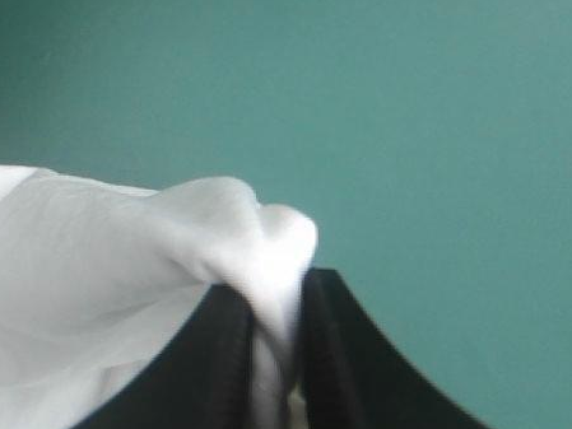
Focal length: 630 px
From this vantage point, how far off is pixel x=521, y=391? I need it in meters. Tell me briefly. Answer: The z-distance from the camera to pixel x=521, y=391 is 0.298 m.
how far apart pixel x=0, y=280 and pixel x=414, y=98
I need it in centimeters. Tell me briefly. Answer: The 3D distance between pixel x=0, y=280 and pixel x=414, y=98 comes to 19.7 cm.
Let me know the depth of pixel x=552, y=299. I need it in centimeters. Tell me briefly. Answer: In this image, the depth of pixel x=552, y=299 is roughly 31.0 cm.
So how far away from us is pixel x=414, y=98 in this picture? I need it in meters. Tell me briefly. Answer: The z-distance from the camera to pixel x=414, y=98 is 0.301 m.
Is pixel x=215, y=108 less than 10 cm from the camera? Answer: no
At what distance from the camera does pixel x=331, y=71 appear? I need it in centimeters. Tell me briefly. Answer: Pixel x=331, y=71 sits 28.9 cm from the camera.
